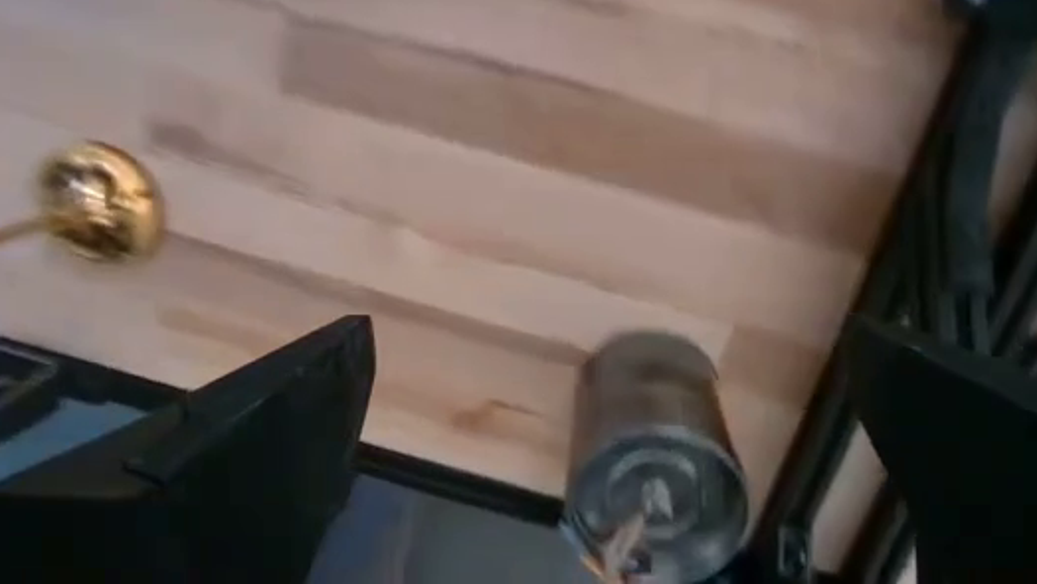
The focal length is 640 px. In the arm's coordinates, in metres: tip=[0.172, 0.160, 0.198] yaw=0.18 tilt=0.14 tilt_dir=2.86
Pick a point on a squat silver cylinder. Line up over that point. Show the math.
Squat silver cylinder: pixel (656, 472)
Spot straight below the gripper: (640, 139)
Error right in the image ≈ 0.012 m
Error up in the image ≈ -0.121 m
Image right, in the arm's axes = (cos(yaw), sin(yaw)) = (cos(0.18), sin(0.18)) = (0.984, 0.179)
Image up, in the arm's axes = (-sin(yaw), cos(yaw)) = (-0.179, 0.984)
Move = error right × image right + error up × image up = 0.012 × (0.984, 0.179) + (-0.121) × (-0.179, 0.984) = (0.033, -0.117) m
Goal = tip + move = (0.172, 0.160) + (0.033, -0.117) = (0.205, 0.043) m
Distance to move = √(0.033² + (-0.117)²) = 0.122 m
Lined up already (within 0.02 m)? 0.122 ≥ 0.02, so no
